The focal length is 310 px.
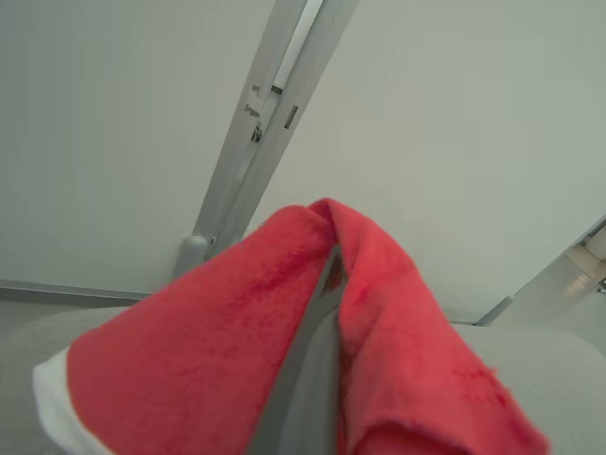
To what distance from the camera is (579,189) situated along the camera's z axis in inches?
27.06

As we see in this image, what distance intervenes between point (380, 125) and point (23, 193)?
0.501 metres

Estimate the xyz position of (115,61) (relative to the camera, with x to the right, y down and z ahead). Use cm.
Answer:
(-20.8, -18.5, 36.2)

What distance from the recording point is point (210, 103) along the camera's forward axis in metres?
0.412

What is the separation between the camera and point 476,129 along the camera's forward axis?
512 mm

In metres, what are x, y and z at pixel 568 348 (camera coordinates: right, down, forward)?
(0.568, 0.261, 0.586)

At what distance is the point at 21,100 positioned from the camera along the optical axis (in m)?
0.368

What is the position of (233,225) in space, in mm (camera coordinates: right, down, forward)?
(-116, -3, 541)

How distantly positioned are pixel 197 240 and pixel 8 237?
25.2 centimetres

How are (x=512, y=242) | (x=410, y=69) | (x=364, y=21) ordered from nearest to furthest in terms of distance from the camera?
(x=364, y=21) < (x=410, y=69) < (x=512, y=242)

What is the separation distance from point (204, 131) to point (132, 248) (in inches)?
9.33

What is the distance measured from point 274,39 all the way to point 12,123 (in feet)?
1.046

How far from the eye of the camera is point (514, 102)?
49.1 cm

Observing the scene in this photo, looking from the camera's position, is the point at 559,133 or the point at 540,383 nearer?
the point at 540,383

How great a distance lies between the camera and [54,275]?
0.531 meters

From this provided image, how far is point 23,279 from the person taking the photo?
525 mm

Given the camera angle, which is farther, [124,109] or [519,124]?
[519,124]

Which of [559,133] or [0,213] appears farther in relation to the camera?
[559,133]

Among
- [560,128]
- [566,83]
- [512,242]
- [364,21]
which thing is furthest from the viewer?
[512,242]

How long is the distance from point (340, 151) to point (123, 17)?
307 millimetres

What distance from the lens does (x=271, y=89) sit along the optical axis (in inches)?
16.33

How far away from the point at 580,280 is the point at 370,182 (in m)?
3.358

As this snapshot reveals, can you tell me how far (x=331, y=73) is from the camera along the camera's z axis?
41.2cm
